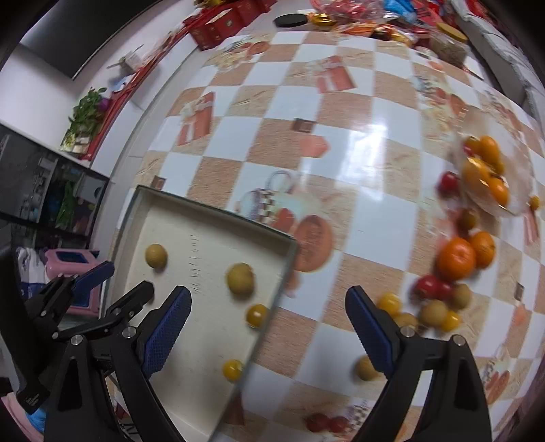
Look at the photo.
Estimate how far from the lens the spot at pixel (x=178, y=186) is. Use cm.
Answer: About 24.8 centimetres from the camera.
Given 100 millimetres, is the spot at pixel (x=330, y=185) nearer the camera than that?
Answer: no
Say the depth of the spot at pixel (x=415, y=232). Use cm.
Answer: About 16.1 centimetres.
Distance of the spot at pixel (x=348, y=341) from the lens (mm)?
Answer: Depth: 160 millimetres.
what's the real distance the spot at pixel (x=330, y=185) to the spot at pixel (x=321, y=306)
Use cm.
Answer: About 11.4 centimetres apart.
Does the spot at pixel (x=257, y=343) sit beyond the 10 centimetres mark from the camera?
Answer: yes
